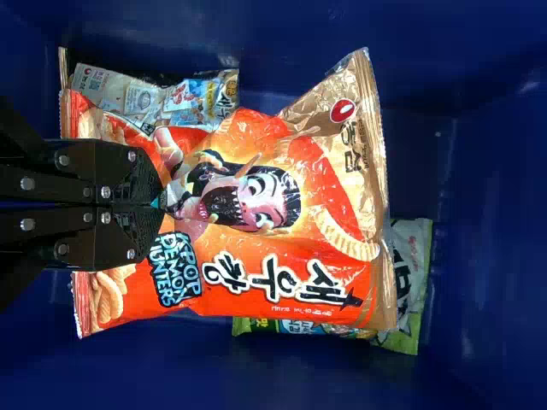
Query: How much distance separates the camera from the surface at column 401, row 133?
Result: ~24.5 cm
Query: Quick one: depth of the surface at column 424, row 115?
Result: ~24.6 cm
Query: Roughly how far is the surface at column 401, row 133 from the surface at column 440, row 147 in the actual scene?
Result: ~3.1 cm
